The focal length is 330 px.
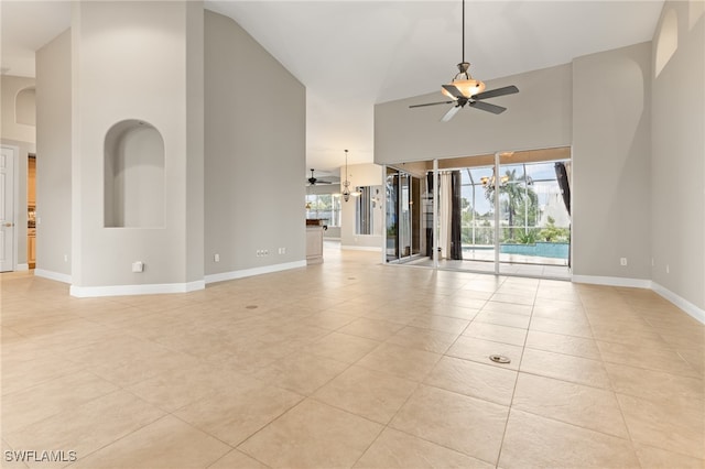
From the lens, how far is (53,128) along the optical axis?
20.2 feet

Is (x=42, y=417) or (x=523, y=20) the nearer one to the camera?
(x=42, y=417)

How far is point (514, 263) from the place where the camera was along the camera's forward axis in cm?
889

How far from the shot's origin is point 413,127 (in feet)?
25.3

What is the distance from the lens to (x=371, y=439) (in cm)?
160

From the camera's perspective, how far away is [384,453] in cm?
151

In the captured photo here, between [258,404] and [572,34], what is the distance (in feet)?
22.8

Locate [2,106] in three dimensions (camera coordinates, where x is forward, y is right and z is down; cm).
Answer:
(700, -745, -273)

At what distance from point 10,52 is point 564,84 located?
421 inches

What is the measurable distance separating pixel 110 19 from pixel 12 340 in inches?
171

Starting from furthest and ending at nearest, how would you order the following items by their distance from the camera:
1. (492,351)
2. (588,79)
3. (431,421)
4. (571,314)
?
1. (588,79)
2. (571,314)
3. (492,351)
4. (431,421)

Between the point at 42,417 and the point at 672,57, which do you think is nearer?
the point at 42,417

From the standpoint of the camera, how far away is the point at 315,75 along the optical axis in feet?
24.3

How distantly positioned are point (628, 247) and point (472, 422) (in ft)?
18.3

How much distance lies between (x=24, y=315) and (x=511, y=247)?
954 centimetres

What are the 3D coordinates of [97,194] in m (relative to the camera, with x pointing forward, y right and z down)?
(4.67, -3.62, -0.57)

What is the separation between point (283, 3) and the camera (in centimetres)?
552

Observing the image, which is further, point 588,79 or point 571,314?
point 588,79

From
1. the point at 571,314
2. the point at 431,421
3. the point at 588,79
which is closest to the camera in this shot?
the point at 431,421

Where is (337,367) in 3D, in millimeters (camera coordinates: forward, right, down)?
(2420, -110, 978)

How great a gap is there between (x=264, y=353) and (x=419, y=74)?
6.43 meters

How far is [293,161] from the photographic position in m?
7.55

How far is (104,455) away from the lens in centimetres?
149
